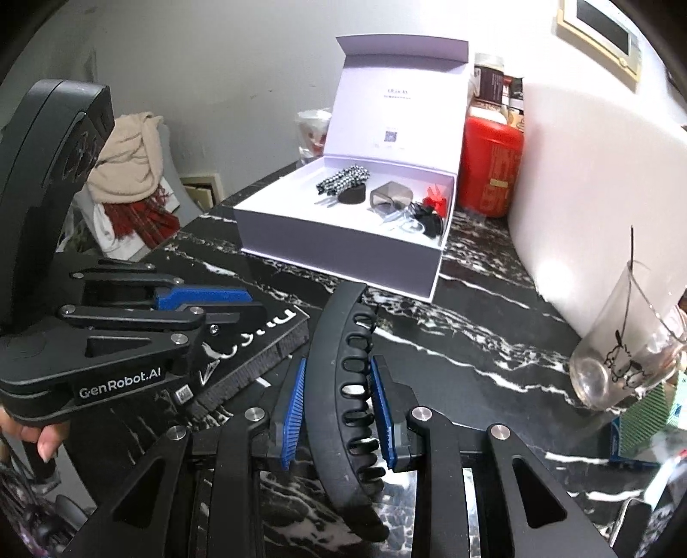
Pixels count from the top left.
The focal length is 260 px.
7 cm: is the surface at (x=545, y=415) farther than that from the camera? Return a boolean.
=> true
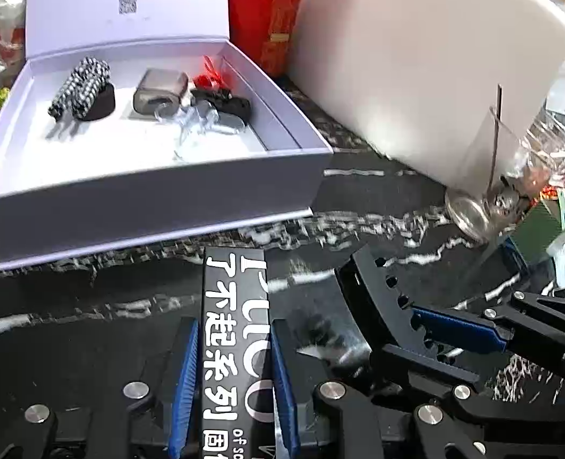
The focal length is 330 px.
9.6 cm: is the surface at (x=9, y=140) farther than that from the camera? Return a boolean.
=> true
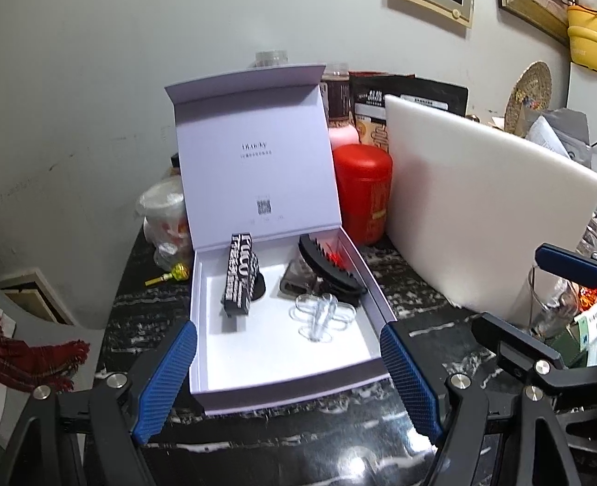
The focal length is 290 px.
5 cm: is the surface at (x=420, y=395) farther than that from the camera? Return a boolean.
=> true
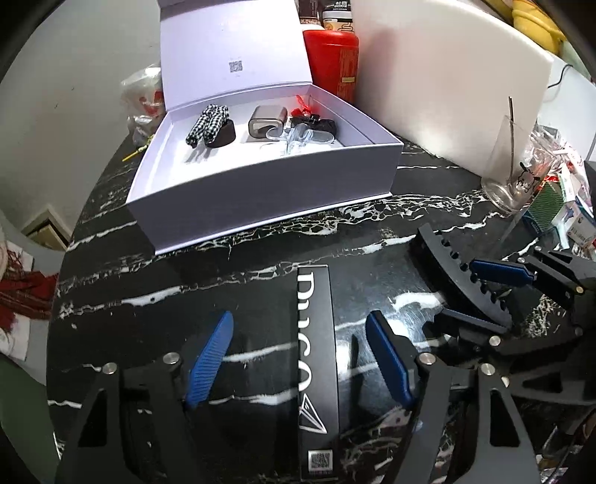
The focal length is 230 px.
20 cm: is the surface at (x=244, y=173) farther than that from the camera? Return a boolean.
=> false
